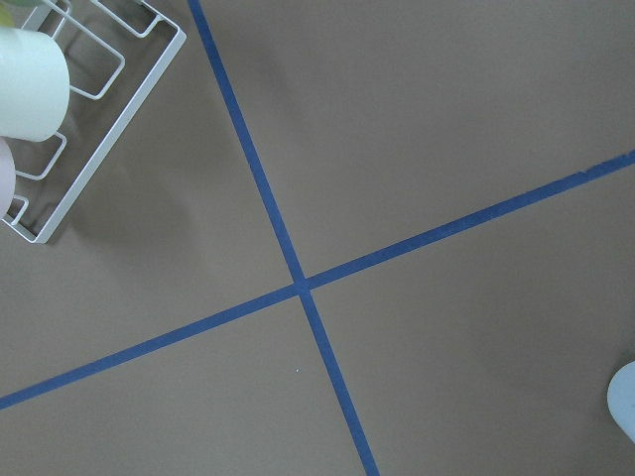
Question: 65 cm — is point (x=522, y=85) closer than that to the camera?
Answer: Yes.

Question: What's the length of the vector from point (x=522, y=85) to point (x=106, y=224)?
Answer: 36.2 cm.

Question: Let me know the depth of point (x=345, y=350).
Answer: 37.0 cm.

